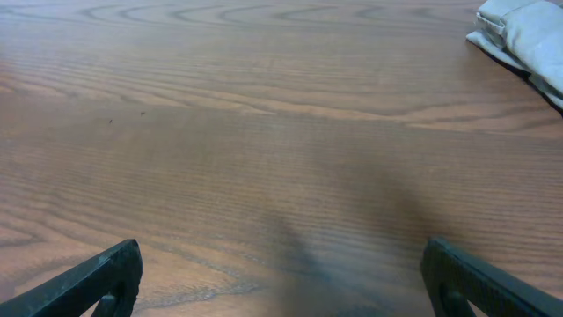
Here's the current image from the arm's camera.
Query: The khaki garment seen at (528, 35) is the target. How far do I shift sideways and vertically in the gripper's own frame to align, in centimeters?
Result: It's 27.2 cm to the right and 6.4 cm up in the gripper's frame.
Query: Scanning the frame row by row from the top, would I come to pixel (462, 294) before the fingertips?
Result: No.
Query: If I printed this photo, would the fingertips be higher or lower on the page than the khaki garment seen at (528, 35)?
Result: In the photo, the fingertips appear lower than the khaki garment seen at (528, 35).
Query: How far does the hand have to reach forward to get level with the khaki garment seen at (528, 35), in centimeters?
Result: 26.9 cm more.
